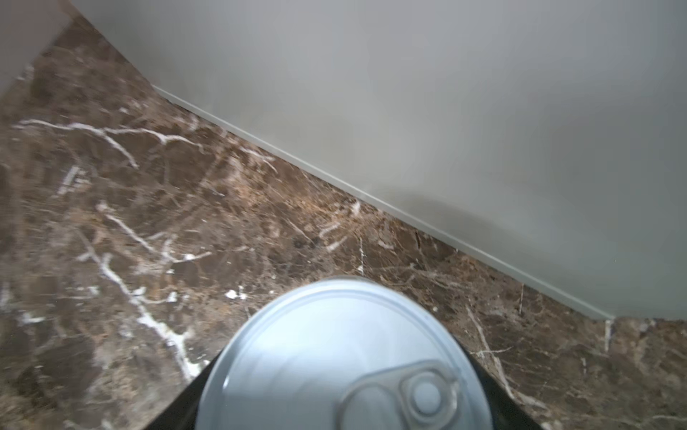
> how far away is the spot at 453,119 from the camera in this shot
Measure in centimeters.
10.7 centimeters, roughly.
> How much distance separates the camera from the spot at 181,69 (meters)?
It's about 0.219 meters away.
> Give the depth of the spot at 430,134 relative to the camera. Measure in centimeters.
It's 12.2 centimeters away.
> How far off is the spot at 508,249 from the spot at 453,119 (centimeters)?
About 12.2 centimeters apart.
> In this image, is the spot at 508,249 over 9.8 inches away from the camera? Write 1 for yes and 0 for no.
0
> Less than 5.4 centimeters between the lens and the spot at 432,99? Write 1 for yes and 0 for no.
0
